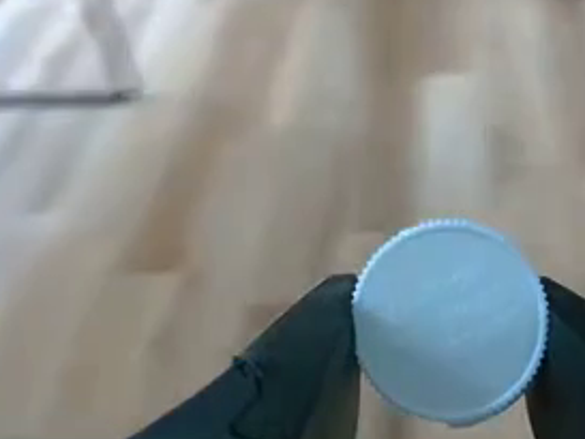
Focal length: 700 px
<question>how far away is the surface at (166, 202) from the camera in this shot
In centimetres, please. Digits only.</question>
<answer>43.7</answer>
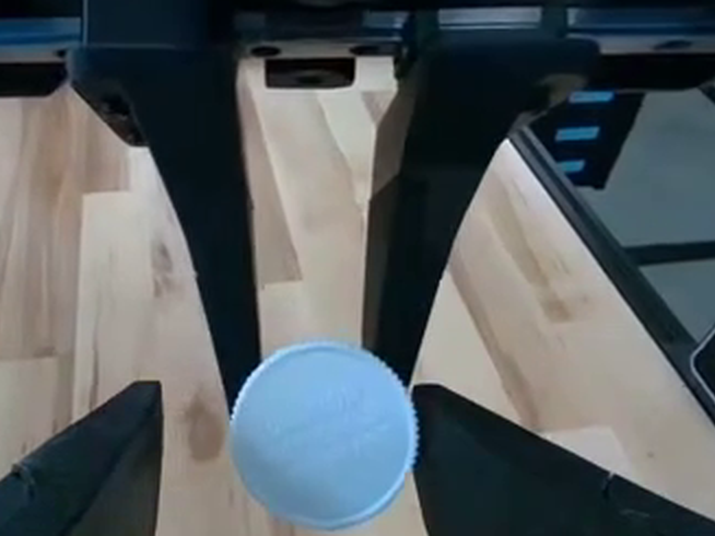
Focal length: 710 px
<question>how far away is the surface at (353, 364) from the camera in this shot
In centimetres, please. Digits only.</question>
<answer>9.9</answer>
